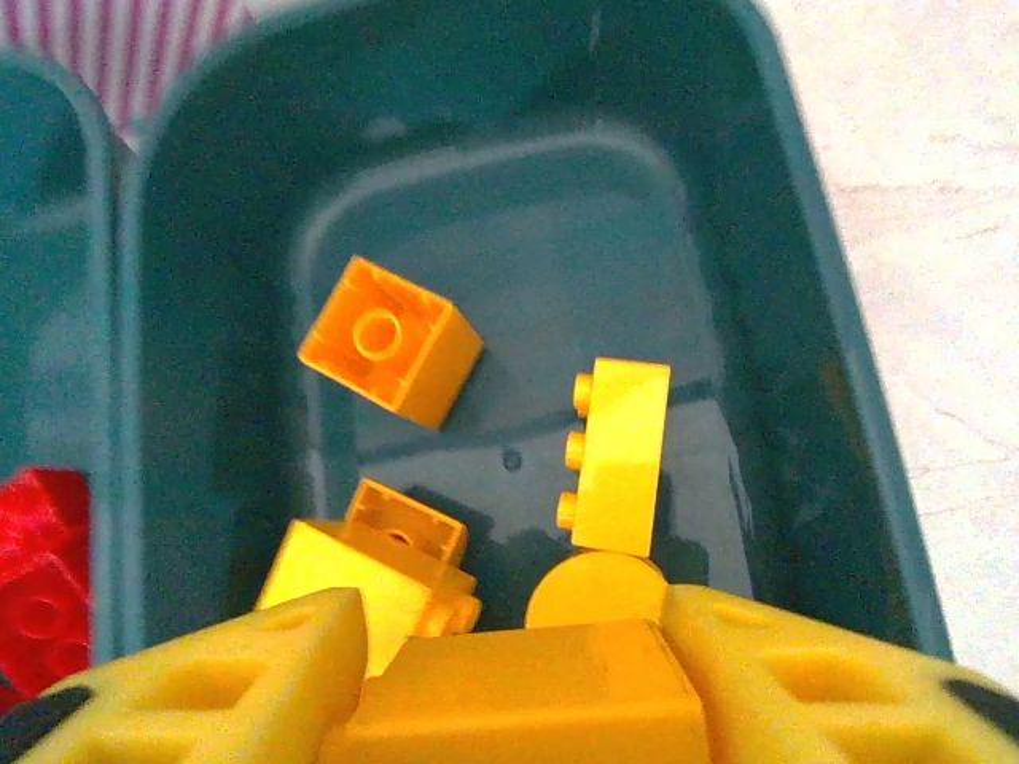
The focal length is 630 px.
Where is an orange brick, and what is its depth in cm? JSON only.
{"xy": [526, 709], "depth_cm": 7.0}
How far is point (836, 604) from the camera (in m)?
0.14
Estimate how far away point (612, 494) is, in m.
0.15
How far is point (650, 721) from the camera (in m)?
0.07
